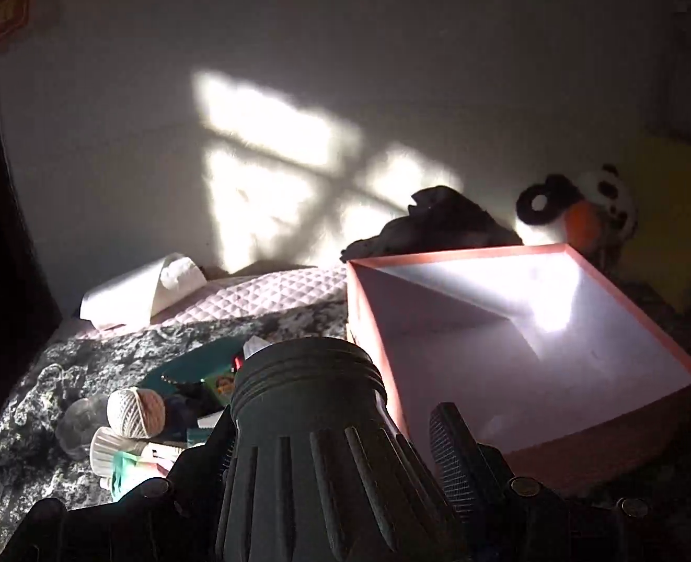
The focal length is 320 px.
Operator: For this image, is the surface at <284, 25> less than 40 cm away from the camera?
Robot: nope
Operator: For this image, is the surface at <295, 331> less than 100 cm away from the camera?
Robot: yep
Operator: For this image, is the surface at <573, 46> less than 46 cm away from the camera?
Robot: nope
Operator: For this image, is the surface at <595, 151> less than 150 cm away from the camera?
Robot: yep
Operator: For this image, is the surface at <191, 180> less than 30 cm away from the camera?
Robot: nope
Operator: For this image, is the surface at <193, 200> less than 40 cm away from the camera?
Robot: nope
